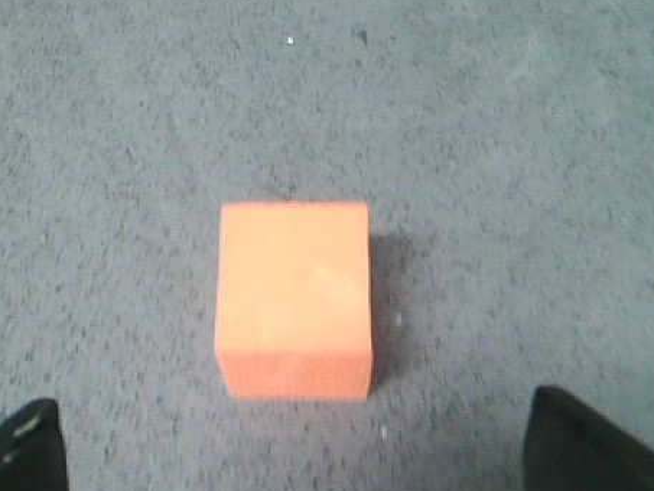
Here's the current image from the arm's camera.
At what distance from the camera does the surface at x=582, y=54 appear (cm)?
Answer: 41.5 cm.
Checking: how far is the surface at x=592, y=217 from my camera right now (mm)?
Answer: 362 mm.
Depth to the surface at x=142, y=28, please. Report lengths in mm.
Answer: 423 mm.
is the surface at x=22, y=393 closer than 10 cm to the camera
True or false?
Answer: False.
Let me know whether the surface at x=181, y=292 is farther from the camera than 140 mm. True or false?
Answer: True.
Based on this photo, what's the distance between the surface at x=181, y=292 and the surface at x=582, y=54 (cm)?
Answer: 26.3 cm.
